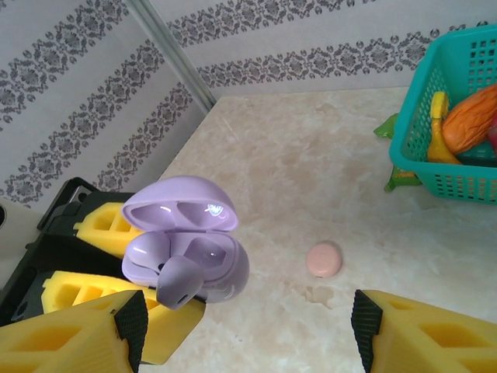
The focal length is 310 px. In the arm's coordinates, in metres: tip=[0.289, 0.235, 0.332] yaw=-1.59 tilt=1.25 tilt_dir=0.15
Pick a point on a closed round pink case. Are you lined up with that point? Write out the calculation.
Closed round pink case: pixel (323, 259)
Going straight down, the gripper lands: below the image
Gap right in the image ~ -0.038 m
Gap up in the image ~ 0.182 m
Image right, in the arm's axes = (cos(yaw), sin(yaw)) = (cos(-1.59), sin(-1.59)) = (-0.019, -1.000)
Image up, in the arm's axes = (-sin(yaw), cos(yaw)) = (1.000, -0.019)
Move = gap right * image right + gap up * image up = -0.038 * (-0.019, -1.000) + 0.182 * (1.000, -0.019) = (0.183, 0.035) m
New position = tip + move = (0.289, 0.235) + (0.183, 0.035) = (0.472, 0.270) m
Distance to move = sqrt(0.183**2 + 0.035**2) = 0.186 m
Lined up (within 0.02 m)? 0.186 >= 0.02, so no
